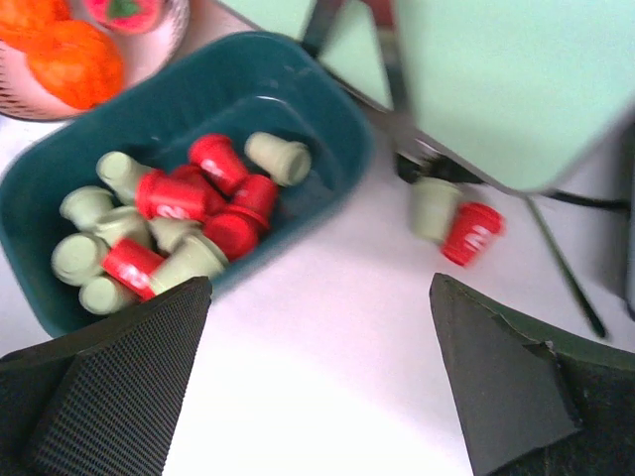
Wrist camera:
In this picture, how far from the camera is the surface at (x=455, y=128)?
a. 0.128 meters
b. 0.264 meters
b
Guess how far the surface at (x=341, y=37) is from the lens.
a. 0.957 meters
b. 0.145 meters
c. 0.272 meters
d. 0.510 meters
c
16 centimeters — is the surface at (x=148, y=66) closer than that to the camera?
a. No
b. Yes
a
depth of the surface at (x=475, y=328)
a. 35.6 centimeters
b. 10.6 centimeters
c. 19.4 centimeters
b
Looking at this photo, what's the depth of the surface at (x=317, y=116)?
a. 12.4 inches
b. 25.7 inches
a
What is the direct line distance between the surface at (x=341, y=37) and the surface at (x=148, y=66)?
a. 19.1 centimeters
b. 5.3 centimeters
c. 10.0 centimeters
a
